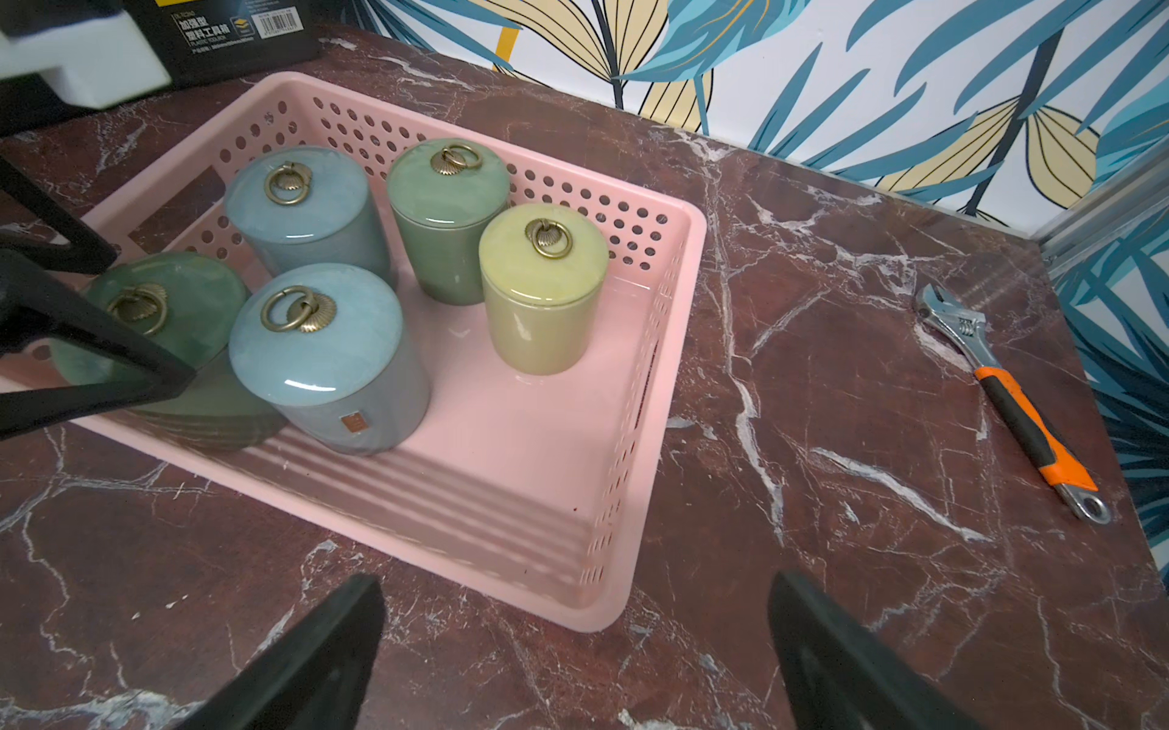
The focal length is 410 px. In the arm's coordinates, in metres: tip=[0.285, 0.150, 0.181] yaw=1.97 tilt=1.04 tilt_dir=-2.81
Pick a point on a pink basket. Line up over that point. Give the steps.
Pink basket: at (690, 252)
Where the gripper would land: (550, 614)
Offset right in the picture: about 0.084 m
Offset up in the picture: about 0.195 m
Picture right, in the arm's axes = (cos(yaw), sin(yaw)) = (cos(1.97), sin(1.97)) = (-0.389, 0.921)
Picture up, in the arm's axes = (-sin(yaw), cos(yaw)) = (-0.921, -0.389)
Move = offset right * picture right + offset up * picture up = 0.084 * (-0.389, 0.921) + 0.195 * (-0.921, -0.389) = (-0.212, 0.002) m
Target = tip + move = (0.285, 0.150) + (-0.212, 0.002) = (0.073, 0.152) m
Length of the move = sqrt((-0.212)^2 + 0.002^2) = 0.212 m
Lined up to begin with (within 0.02 m)? 0.212 >= 0.02, so no
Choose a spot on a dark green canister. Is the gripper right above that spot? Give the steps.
Dark green canister: at (189, 297)
Where the gripper would land: (550, 614)
Offset right in the picture: about -0.185 m
Offset up in the picture: about 0.124 m
Picture right, in the arm's axes = (cos(yaw), sin(yaw)) = (cos(1.97), sin(1.97)) = (-0.389, 0.921)
Picture up, in the arm's axes = (-sin(yaw), cos(yaw)) = (-0.921, -0.389)
Move = offset right * picture right + offset up * picture up = -0.185 * (-0.389, 0.921) + 0.124 * (-0.921, -0.389) = (-0.042, -0.219) m
Target = tip + move = (0.285, 0.150) + (-0.042, -0.219) = (0.243, -0.069) m
Length of the move = sqrt((-0.042)^2 + (-0.219)^2) = 0.223 m
Lined up (within 0.02 m)? 0.223 >= 0.02, so no
